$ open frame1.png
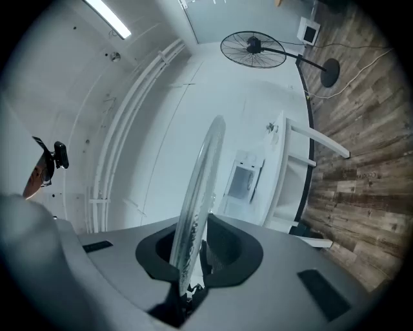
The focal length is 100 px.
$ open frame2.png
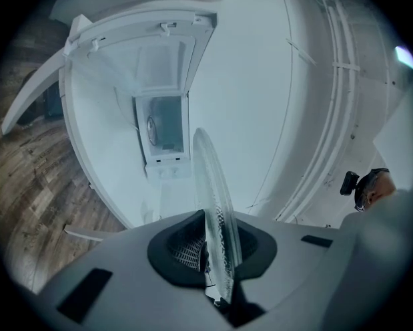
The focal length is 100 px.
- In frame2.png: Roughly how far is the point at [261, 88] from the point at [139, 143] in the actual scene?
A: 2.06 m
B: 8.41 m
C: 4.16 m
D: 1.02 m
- D
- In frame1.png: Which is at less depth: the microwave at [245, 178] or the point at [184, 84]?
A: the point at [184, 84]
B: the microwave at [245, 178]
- B
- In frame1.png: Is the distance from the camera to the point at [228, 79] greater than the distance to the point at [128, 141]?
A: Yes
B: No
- B
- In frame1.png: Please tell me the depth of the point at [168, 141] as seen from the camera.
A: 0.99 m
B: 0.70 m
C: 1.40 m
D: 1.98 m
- C
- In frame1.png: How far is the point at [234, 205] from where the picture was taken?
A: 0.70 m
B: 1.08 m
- A
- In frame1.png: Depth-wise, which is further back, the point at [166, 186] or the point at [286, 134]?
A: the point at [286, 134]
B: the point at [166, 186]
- B
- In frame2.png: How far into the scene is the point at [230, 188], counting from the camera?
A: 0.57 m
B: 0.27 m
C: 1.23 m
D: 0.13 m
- C
